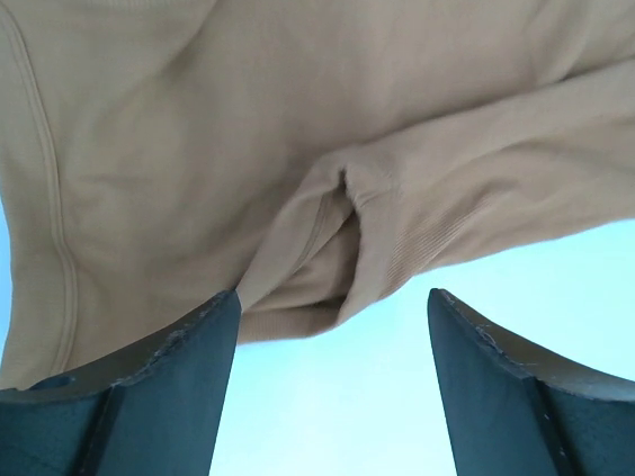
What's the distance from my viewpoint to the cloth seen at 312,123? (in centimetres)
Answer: 21.4
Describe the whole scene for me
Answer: A brown fabric item with stitched seams is spread over a pale, bluish-white surface and fills most of the upper part of the view. Its lower edge is bunched into a raised fold near the middle. Two dark gripper fingers reach in from the bottom corners, with the fold just above the gap between them.
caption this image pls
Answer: A robot gripper's dark fingers are open near a bunched-up fold at the edge of a brown piece of fabric.
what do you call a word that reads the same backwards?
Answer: A palindrome
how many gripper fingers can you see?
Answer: Two gripper fingers are visible.
